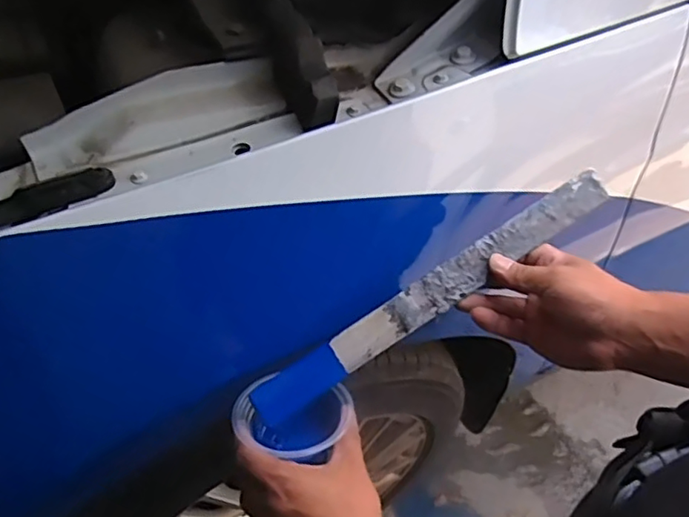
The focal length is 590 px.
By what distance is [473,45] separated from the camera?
1.838 ft

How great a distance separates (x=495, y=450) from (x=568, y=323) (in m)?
1.00

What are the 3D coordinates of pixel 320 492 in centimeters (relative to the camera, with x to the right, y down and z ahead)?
(-1.7, 16.3, 41.0)

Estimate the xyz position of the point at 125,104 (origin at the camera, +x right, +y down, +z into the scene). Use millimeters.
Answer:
(-187, -132, 505)

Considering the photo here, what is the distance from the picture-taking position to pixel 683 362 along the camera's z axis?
406 millimetres

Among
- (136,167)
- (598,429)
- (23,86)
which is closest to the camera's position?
(136,167)

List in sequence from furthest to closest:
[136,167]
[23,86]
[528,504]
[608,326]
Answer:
[528,504] → [23,86] → [136,167] → [608,326]

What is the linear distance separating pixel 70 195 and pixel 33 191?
0.03 metres

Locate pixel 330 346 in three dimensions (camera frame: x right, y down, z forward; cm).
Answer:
(-1.1, 7.0, 46.6)

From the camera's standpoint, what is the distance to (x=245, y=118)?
20.77 inches

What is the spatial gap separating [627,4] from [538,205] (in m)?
0.48

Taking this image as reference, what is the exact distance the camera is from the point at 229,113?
52.5 cm

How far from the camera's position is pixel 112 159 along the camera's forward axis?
48.3 cm

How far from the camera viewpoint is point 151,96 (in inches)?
20.03

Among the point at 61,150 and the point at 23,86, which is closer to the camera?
the point at 61,150

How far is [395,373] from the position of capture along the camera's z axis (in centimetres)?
71.6

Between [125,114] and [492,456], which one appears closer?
[125,114]

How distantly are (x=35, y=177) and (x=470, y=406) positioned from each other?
35.07 inches

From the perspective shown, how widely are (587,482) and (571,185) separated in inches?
40.93

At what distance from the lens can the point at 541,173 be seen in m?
1.02

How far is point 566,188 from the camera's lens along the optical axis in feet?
1.65

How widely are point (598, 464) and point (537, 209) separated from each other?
3.586ft

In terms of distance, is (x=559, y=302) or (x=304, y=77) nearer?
(x=559, y=302)
